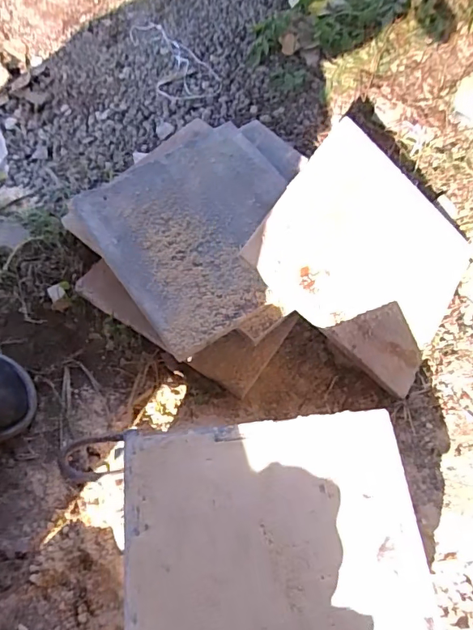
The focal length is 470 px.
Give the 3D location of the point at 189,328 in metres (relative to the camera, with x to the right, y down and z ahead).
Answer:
(-0.051, 0.015, 0.512)

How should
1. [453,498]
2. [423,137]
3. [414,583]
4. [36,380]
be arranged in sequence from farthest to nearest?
[423,137] → [36,380] → [453,498] → [414,583]

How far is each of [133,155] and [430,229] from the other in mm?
428

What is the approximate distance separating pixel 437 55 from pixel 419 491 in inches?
25.99

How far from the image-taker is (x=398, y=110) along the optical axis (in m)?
0.74

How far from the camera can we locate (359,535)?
14.25 inches

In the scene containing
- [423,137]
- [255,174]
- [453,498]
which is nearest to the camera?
[453,498]

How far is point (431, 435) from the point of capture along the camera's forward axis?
53.3 centimetres

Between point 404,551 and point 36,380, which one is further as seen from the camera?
point 36,380

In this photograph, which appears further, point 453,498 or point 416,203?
point 416,203

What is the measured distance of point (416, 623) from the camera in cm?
33.5

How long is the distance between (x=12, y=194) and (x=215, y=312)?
370mm

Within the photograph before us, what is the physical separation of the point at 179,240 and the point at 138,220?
0.06 metres

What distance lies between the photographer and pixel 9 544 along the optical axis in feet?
1.57

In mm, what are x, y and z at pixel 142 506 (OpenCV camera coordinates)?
(-75, 152, 373)

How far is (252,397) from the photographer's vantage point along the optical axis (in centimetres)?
54.8

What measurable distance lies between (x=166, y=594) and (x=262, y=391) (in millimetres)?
251

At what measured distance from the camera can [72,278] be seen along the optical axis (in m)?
0.60

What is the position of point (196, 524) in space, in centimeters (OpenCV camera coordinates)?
(-3.1, 16.4, 36.6)

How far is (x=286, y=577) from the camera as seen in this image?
349mm

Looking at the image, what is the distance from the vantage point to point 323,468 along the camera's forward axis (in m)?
0.39

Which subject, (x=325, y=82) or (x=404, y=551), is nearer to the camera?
(x=404, y=551)

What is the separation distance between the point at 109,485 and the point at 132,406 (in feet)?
0.29
